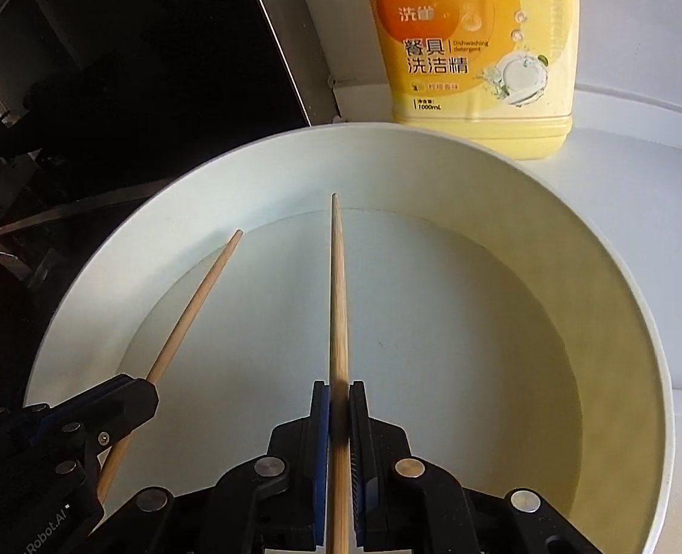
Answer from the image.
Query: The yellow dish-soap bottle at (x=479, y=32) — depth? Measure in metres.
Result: about 0.173 metres
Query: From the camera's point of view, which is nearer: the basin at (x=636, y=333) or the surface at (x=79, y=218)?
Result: the basin at (x=636, y=333)
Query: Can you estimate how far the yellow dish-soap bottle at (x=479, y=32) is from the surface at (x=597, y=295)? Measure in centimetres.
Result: about 16.2 centimetres
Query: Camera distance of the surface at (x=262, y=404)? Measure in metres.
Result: about 0.168 metres
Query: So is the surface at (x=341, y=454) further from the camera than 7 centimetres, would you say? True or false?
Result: true
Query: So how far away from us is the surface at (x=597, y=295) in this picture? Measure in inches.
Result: about 4.6 inches
